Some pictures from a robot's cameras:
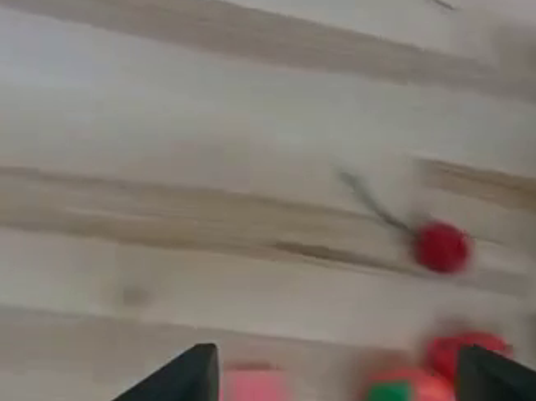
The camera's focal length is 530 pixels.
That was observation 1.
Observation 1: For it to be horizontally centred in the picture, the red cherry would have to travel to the left.
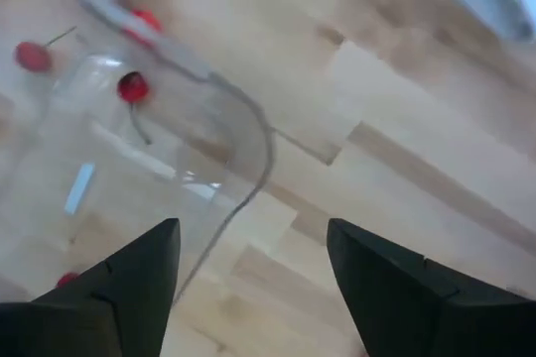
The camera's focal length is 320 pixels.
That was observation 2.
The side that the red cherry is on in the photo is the left.
